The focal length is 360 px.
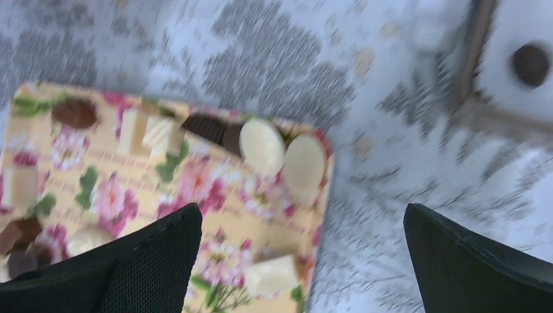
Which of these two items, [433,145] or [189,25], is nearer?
[433,145]

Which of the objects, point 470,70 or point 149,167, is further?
point 149,167

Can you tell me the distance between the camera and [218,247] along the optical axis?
0.264 meters

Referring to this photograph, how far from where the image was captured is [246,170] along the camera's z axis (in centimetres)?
26.1

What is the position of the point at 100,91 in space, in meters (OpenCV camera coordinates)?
(-0.142, -0.053, 0.302)

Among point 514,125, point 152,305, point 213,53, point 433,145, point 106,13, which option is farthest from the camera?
point 106,13

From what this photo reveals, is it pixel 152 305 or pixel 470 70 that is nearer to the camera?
pixel 152 305

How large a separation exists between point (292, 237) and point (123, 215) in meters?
0.145

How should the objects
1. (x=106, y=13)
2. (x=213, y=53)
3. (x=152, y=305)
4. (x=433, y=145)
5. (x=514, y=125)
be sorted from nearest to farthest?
(x=152, y=305) → (x=514, y=125) → (x=433, y=145) → (x=213, y=53) → (x=106, y=13)

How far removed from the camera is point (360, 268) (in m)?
0.228

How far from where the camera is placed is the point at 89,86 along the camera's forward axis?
1.066 feet

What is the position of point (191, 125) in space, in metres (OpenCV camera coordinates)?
(-0.059, -0.022, 0.259)

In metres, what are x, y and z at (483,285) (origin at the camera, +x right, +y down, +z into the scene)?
(0.050, 0.031, 0.081)

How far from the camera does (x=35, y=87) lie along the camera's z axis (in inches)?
12.93

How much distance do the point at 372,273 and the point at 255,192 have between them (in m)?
0.098

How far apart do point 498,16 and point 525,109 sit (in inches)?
2.28

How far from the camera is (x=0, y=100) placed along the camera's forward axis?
36.4cm

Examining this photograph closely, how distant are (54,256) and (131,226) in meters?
0.085

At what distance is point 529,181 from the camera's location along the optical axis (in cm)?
20.0

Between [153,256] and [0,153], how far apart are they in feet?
1.117

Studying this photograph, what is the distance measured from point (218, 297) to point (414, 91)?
200mm

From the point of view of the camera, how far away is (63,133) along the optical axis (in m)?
0.328

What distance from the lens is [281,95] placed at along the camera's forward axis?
0.261 metres
